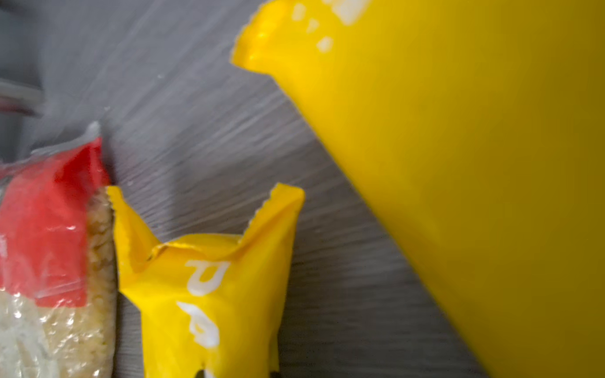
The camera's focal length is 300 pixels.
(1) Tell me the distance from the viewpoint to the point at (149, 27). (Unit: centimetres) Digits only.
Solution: 13.0
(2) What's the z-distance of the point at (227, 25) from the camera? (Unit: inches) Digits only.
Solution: 4.2
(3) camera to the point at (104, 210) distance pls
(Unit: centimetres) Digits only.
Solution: 13.9
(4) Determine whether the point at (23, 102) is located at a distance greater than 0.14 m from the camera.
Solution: Yep
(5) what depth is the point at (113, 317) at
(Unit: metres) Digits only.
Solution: 0.142
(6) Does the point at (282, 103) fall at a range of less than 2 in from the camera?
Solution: Nope
